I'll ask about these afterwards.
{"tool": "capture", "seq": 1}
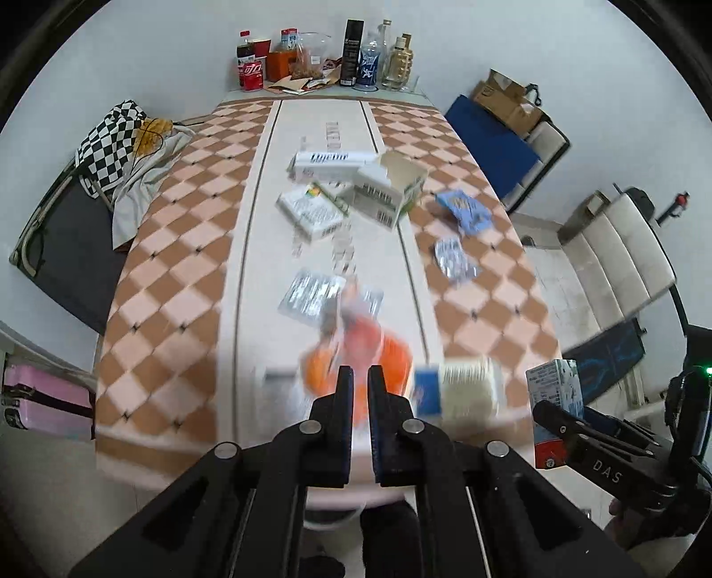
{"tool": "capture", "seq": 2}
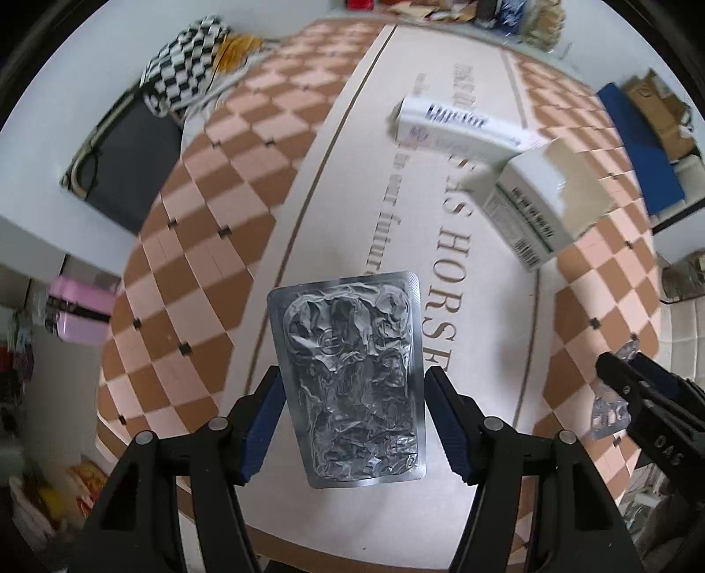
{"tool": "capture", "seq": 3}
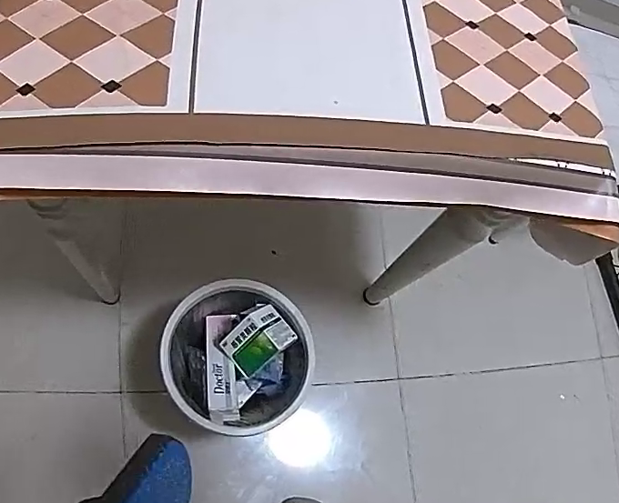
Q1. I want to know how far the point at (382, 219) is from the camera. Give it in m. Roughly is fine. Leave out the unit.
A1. 1.30

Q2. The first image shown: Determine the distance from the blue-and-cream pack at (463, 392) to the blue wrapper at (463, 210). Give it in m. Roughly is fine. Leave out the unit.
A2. 0.29

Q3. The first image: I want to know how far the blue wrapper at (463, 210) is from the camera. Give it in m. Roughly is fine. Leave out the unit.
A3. 0.41

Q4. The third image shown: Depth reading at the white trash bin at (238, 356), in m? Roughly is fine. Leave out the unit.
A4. 0.93

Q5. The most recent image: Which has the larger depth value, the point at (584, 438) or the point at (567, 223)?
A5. point at (584, 438)

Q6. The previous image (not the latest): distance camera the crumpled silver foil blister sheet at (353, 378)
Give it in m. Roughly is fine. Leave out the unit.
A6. 0.12

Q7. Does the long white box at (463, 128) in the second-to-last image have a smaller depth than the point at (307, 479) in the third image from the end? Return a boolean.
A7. false

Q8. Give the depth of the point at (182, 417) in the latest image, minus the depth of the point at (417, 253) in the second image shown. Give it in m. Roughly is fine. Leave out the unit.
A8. 0.84

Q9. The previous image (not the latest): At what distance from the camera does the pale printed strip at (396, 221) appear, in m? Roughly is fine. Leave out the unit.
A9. 0.24

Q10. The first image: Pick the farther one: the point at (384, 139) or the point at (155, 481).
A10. point at (384, 139)

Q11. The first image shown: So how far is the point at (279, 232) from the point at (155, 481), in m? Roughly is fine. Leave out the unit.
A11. 0.38

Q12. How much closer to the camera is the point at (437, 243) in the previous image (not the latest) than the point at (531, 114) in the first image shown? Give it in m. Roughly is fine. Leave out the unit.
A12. 0.43

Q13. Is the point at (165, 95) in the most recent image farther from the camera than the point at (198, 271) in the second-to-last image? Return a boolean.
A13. true

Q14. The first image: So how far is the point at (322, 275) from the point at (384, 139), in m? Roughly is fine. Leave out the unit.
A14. 0.38

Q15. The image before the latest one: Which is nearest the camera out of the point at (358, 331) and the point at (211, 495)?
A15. point at (211, 495)

